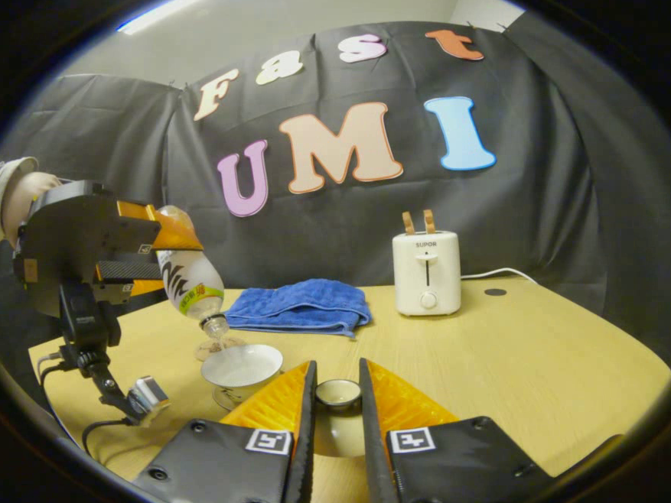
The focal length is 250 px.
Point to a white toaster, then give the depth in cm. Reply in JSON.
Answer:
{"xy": [426, 273], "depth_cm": 40.9}

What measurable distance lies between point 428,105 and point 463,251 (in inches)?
21.68

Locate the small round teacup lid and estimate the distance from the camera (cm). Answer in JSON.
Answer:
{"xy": [338, 395], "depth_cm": 10.8}

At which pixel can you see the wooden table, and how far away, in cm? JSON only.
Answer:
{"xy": [539, 366], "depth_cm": 18.3}

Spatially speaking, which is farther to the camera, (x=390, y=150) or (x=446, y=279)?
(x=390, y=150)

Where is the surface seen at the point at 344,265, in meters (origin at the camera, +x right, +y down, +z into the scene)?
(0.031, 0.054, 0.815)

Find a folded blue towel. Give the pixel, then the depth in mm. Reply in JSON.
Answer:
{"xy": [301, 305], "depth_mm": 461}

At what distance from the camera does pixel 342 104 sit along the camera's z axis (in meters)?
0.746

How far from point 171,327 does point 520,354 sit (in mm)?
700

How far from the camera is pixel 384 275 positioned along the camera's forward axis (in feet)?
2.509

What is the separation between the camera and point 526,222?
0.525 m

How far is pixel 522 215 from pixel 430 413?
0.686 metres

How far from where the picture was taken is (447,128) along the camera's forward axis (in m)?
0.609

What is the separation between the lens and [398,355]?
0.304 m

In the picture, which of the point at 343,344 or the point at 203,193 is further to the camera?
the point at 203,193

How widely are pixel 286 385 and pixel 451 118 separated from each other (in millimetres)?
829

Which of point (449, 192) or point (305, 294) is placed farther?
point (449, 192)

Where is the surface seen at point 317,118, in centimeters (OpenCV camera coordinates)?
(-7.1, -56.3, 78.4)

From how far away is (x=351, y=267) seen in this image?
31.81 inches

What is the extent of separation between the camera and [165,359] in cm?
31.2

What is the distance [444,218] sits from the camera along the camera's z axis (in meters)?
0.655
